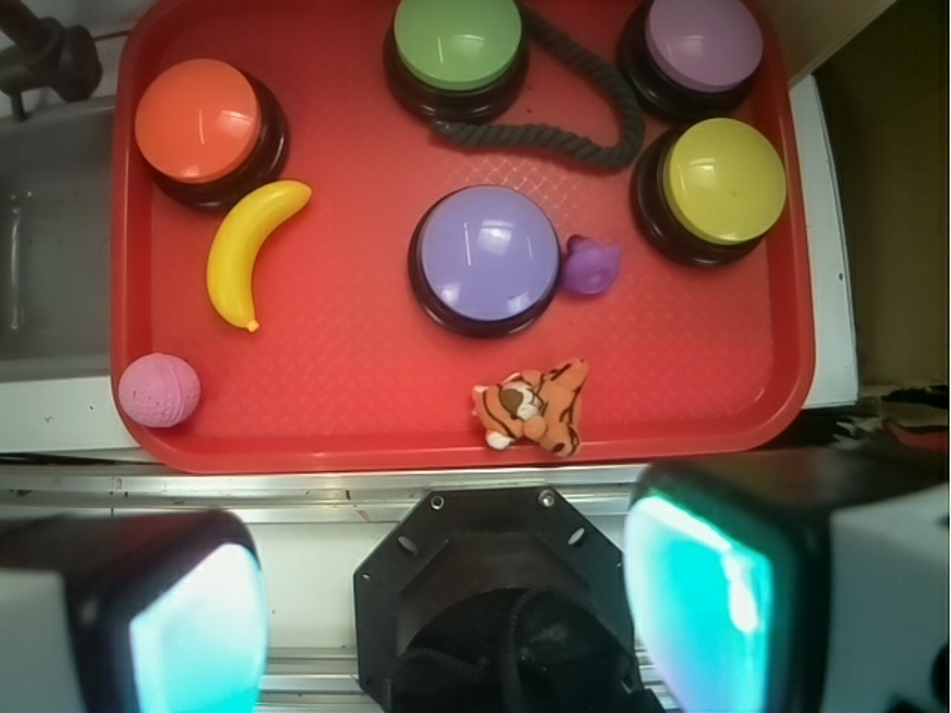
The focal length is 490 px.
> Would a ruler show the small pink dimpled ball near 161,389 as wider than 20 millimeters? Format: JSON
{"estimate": true}
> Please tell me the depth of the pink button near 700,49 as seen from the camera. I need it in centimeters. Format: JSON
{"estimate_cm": 26.4}
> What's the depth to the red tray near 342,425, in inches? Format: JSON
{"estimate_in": 11.3}
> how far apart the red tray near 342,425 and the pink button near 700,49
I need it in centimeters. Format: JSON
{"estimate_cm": 29.9}
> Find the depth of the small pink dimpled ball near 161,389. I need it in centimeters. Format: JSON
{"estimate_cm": 25.7}
